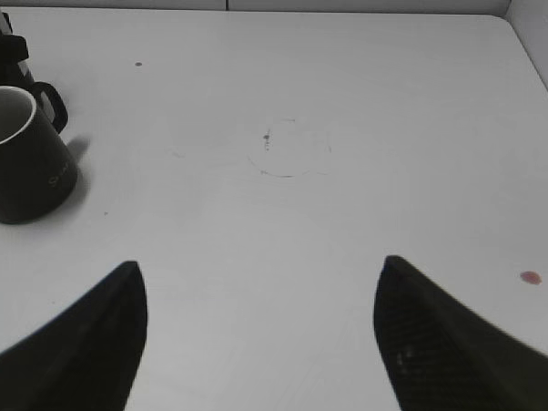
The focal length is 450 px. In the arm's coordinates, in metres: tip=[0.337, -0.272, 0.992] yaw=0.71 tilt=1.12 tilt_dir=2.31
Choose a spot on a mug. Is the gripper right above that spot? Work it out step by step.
Mug: at (25, 169)
Where the gripper would land: below the image
Gap right in the image ≈ -0.195 m
Gap up in the image ≈ 0.198 m
Image right, in the arm's axes = (cos(yaw), sin(yaw)) = (cos(0.71), sin(0.71)) = (0.758, 0.652)
Image up, in the arm's axes = (-sin(yaw), cos(yaw)) = (-0.652, 0.758)
Move = gap right × image right + gap up × image up = -0.195 × (0.758, 0.652) + 0.198 × (-0.652, 0.758) = (-0.277, 0.023) m
Target = tip + move = (0.337, -0.272) + (-0.277, 0.023) = (0.060, -0.249) m
Length of the move = √((-0.277)² + 0.023²) = 0.278 m
Lined up (within 0.02 m)? 0.278 ≥ 0.02, so no
